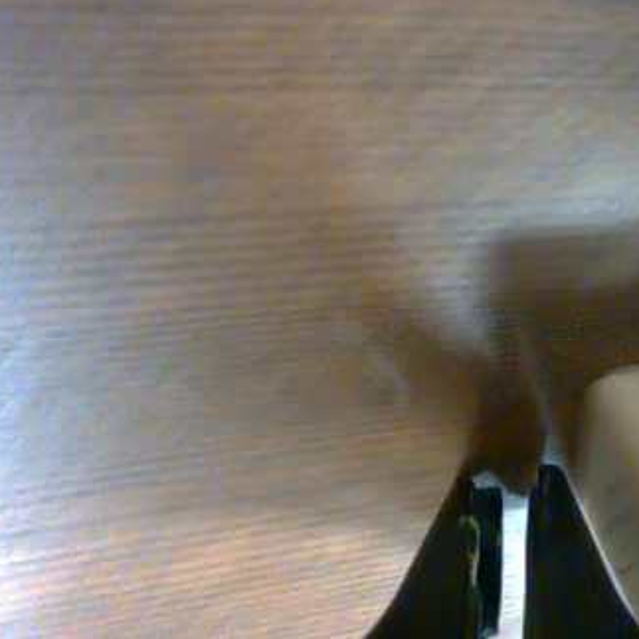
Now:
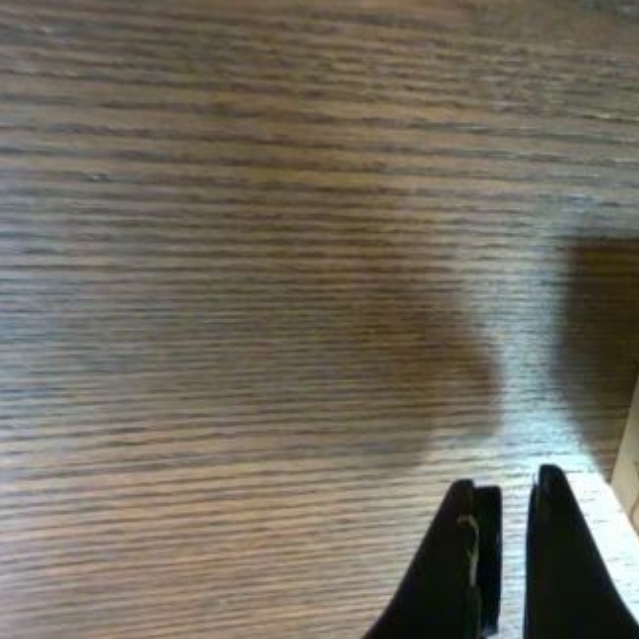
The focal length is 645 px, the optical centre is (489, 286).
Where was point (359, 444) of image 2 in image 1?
[259, 486]
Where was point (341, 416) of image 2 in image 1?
[231, 458]
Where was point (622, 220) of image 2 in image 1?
[530, 206]
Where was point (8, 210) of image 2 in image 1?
out of view
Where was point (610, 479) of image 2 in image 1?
hidden
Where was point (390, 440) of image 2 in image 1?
[296, 478]
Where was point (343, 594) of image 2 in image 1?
out of view
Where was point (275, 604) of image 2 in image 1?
out of view
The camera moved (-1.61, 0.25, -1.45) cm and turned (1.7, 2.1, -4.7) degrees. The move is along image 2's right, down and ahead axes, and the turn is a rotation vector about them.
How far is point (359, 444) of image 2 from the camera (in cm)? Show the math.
Match in image 1: (259, 486)
Lens distortion: small
Corrected for the turn = (259, 486) rotated by (-1.7, -2.1, 4.7) degrees = (213, 489)
Shift in x = 213 - 359 = -146 px
Pixels from centre = 213 - 489 = -276 px
Depth = (focal length * move right - pixels from centre * move ahead) / shift = (645 * (-1.61) - (-276) * (-1.45)) / (-146) = (-1038.45 - 400.2) / (-146) = -1438.65 / (-146) = 9.9 cm
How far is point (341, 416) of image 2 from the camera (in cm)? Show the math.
Match in image 1: (231, 458)
Lens distortion: small
Corrected for the turn = (231, 458) rotated by (-1.7, -2.1, 4.7) degrees = (187, 458)
Shift in x = 187 - 341 = -154 px
Pixels from centre = 187 - 489 = -302 px
Depth = (focal length * move right - pixels from centre * move ahead) / shift = (645 * (-1.61) - (-302) * (-1.45)) / (-154) = (-1038.45 - 437.9) / (-154) = -1476.35 / (-154) = 9.6 cm
